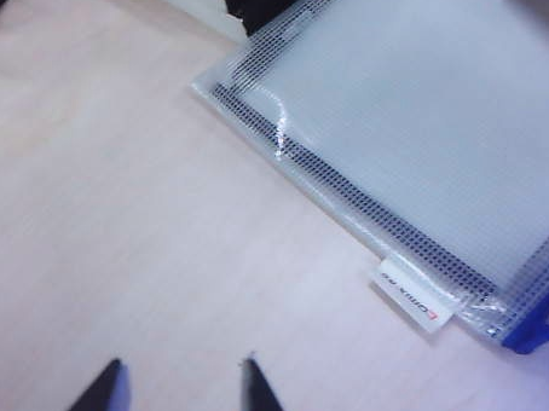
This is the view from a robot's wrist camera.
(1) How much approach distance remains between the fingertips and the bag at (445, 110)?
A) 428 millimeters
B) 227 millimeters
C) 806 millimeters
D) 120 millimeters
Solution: B
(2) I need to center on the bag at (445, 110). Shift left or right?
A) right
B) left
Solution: A
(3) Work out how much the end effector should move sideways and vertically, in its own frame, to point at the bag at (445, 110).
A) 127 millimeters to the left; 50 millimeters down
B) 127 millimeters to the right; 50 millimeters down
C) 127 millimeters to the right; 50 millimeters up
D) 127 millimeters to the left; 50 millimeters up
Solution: B
